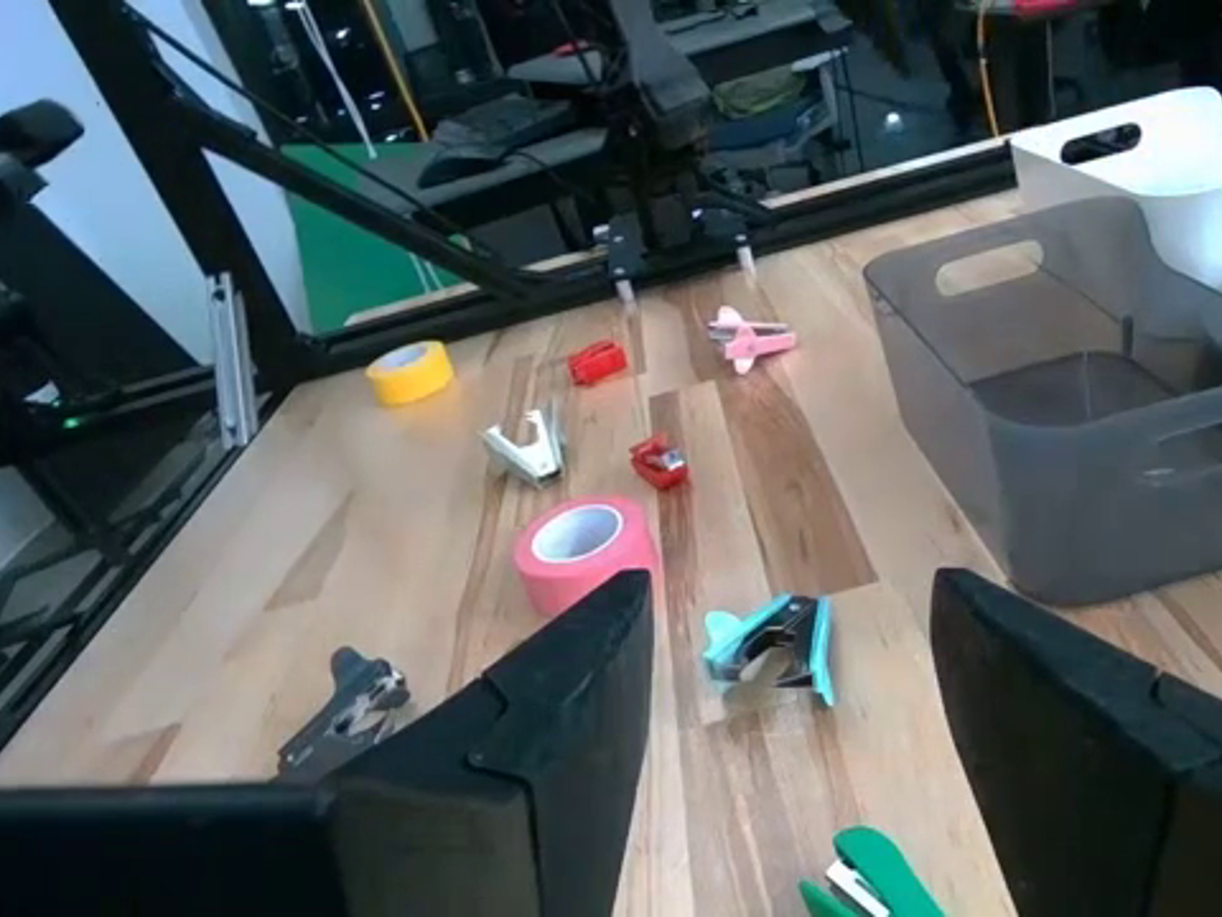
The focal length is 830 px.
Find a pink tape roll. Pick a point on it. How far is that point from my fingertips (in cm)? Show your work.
Where the fingertips would meet: pixel (807, 599), depth ≈ 10.9 cm
Pink tape roll: pixel (589, 543), depth ≈ 38.4 cm
Forward = object depth - fingertip depth = 38.4 - 10.9 = 27.5 cm
Right of the fingertips ≈ -7.5 cm
Down from the fingertips ≈ 2.1 cm
Straight-line distance = √(forward² + right² + down²) = √(27.5² + (-7.5)² + 2.1²) = 28.6 cm
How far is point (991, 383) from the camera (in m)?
0.44
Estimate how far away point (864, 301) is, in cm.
58.7
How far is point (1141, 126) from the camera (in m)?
0.56
